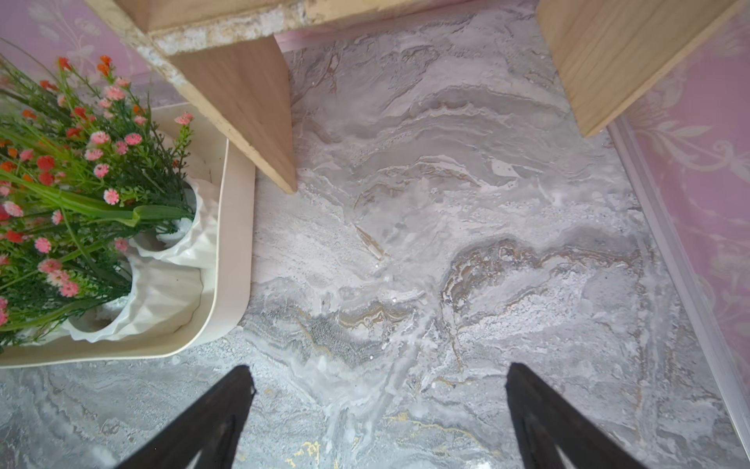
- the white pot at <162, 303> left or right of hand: left
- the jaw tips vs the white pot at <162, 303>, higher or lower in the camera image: lower
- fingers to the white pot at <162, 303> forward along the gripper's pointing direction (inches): 6
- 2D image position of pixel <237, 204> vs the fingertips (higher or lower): higher
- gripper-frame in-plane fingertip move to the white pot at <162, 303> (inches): 9 left and 4 down
